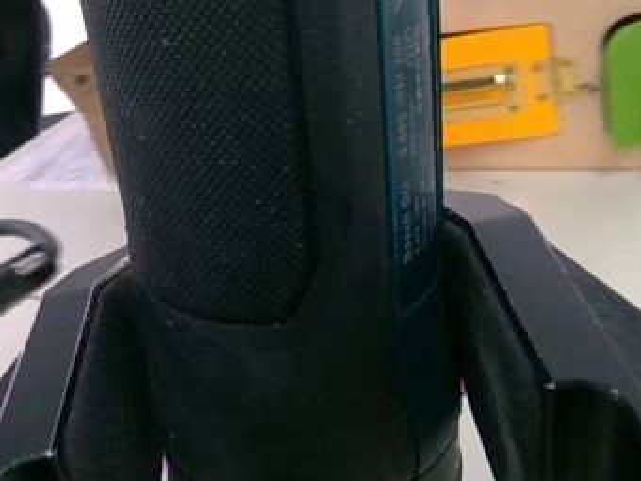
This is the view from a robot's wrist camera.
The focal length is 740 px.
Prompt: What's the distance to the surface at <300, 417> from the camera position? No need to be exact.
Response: 3 inches

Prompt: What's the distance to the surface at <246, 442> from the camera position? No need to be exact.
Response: 3 inches

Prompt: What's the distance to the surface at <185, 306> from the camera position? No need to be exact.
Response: 3 inches

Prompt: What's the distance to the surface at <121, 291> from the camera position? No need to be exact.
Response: 3 inches

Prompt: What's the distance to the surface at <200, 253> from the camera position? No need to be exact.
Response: 3 inches

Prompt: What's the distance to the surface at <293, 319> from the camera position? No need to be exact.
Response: 3 inches

